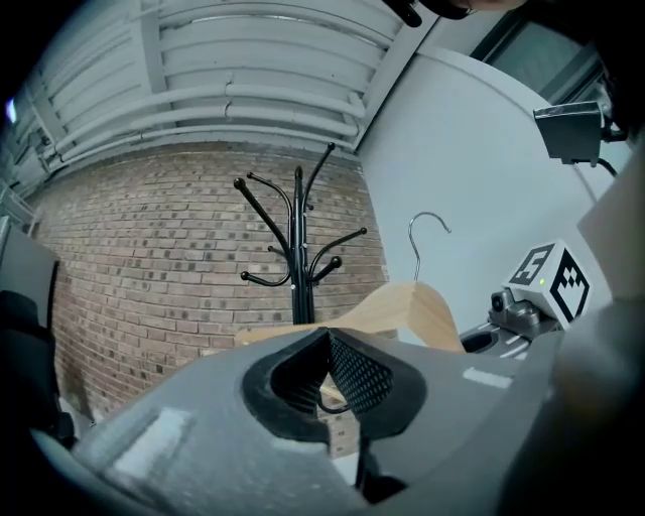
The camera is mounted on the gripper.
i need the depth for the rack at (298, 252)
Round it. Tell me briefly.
Maybe 35 cm.
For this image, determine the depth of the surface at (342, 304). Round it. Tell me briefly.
Roughly 77 cm from the viewpoint.
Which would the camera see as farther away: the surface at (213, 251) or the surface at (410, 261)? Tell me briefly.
The surface at (410, 261) is further.
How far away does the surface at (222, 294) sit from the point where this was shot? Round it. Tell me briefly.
The surface at (222, 294) sits about 62 cm away.
